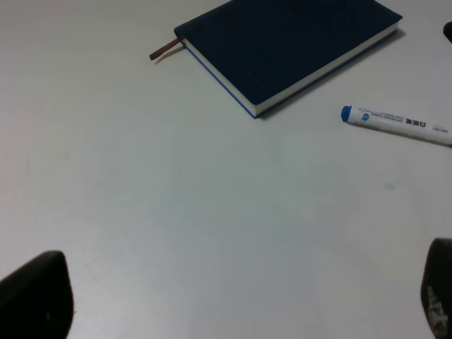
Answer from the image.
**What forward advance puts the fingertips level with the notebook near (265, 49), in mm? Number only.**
387

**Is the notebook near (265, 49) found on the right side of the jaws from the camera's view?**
Yes

